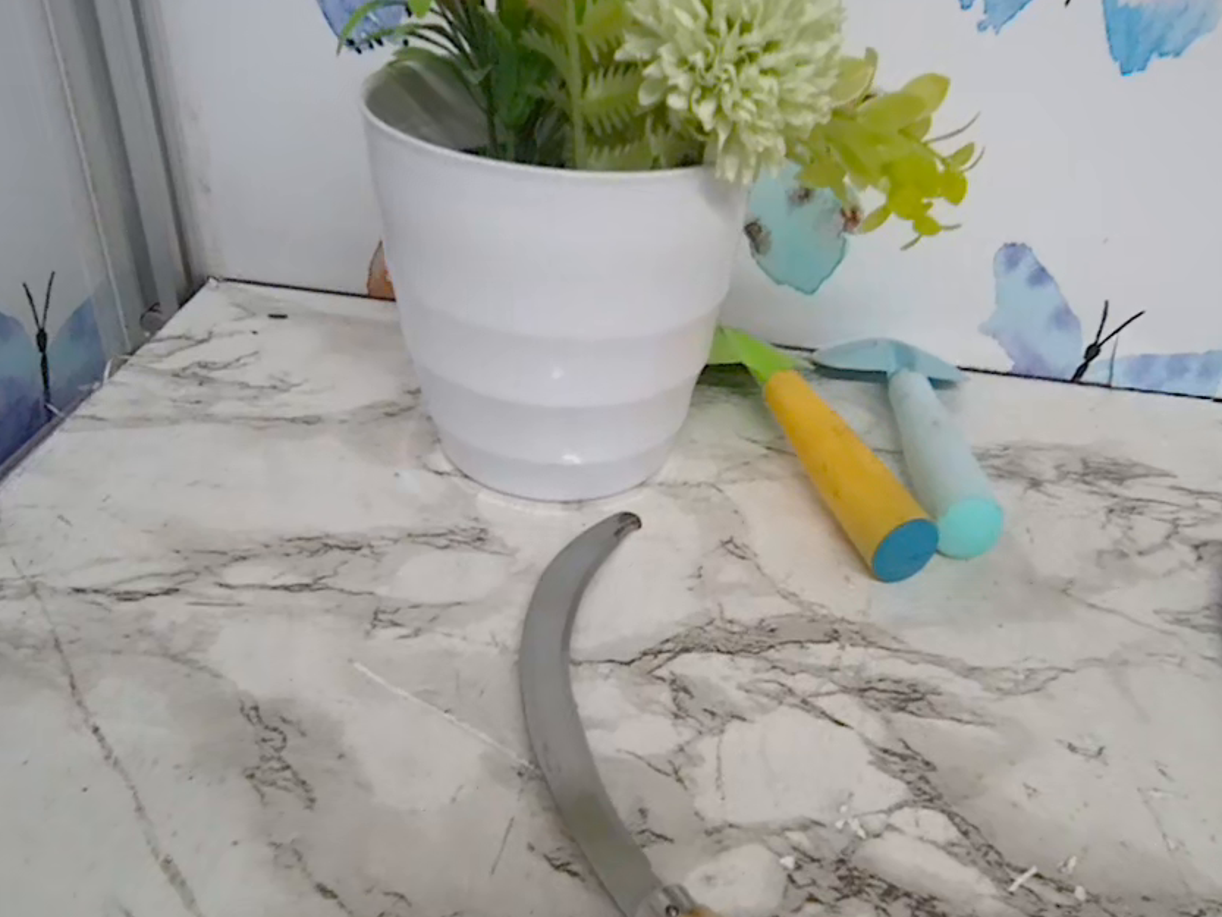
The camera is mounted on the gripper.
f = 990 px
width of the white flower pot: 105 millimeters
